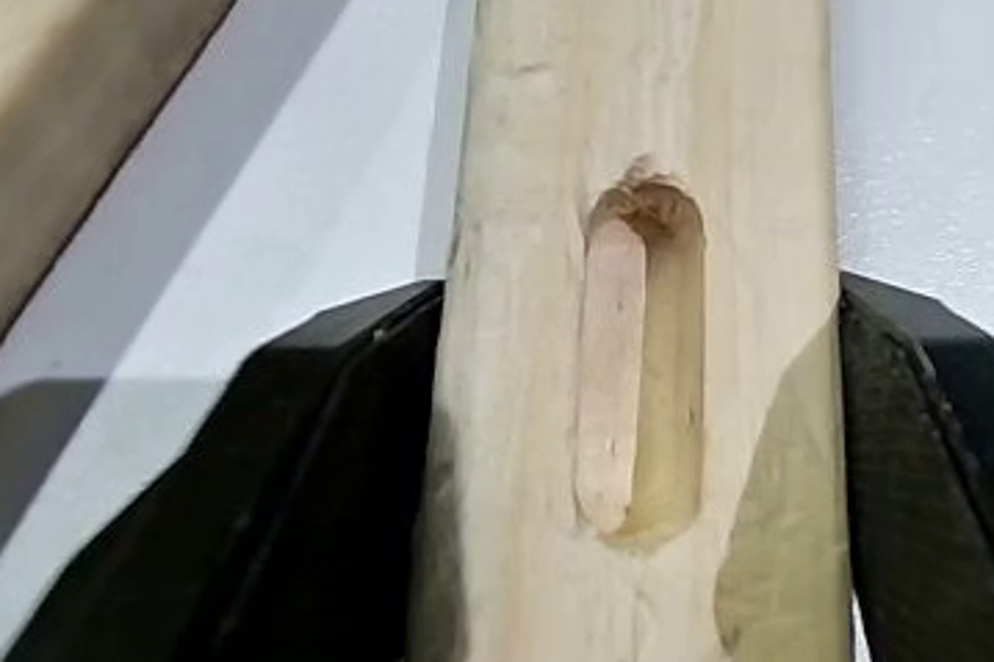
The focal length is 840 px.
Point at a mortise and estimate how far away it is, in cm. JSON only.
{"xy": [640, 391], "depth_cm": 8.5}
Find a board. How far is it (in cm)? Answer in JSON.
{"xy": [632, 607], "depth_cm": 7.3}
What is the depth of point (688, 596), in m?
0.074
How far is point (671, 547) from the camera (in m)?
0.075
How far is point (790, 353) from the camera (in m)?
0.082
